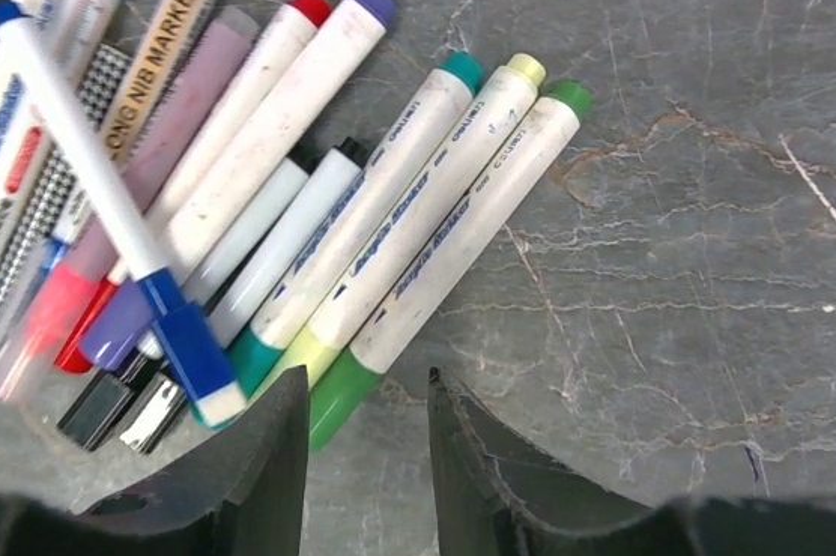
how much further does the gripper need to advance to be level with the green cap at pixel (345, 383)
The forward offset of the green cap at pixel (345, 383) from the gripper's fingertips along the gripper's pointing direction is 0.017 m.
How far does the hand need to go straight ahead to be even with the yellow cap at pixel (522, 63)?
Measured along the approach axis, the fingertips are short of the yellow cap at pixel (522, 63) by 0.072 m.
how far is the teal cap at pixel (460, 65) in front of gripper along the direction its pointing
The forward offset of the teal cap at pixel (460, 65) from the gripper's fingertips along the gripper's pointing direction is 0.072 m.
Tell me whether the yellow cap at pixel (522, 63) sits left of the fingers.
Nope
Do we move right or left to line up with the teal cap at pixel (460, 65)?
Compared with the jaws, the teal cap at pixel (460, 65) is off to the right.
